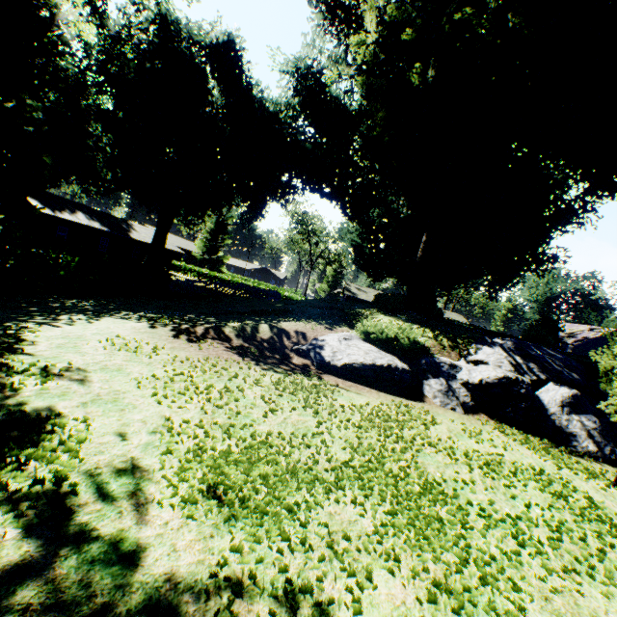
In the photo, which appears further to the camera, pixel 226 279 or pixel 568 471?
pixel 226 279

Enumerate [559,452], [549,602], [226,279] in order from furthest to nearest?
[226,279] > [559,452] > [549,602]

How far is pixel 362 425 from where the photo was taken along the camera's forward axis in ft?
22.7

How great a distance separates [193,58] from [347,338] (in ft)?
104

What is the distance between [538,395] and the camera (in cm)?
1108

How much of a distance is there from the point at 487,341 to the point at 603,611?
11.3 metres

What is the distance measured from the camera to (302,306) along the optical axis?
20.6 metres

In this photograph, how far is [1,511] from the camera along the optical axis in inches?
104

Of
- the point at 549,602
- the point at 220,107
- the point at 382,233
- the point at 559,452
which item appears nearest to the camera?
the point at 549,602

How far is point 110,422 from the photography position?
4430mm

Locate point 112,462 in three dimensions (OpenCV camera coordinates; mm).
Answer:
(-2318, 1817, 3645)

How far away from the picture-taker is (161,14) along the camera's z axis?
28250 mm

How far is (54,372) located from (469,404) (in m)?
11.9

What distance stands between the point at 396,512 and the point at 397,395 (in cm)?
655

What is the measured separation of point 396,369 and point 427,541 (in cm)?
730

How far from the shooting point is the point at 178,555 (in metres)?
2.75

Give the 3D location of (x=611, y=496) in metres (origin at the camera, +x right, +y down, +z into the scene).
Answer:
(7.00, 4.33, 7.12)

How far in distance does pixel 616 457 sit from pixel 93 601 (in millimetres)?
13672

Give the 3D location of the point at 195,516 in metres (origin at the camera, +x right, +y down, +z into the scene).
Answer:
(-1.19, 2.18, 3.24)

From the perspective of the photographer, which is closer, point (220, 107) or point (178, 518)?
point (178, 518)

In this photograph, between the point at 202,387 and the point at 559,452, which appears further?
the point at 559,452

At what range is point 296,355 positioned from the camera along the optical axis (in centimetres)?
1150

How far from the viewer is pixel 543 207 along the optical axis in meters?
28.7
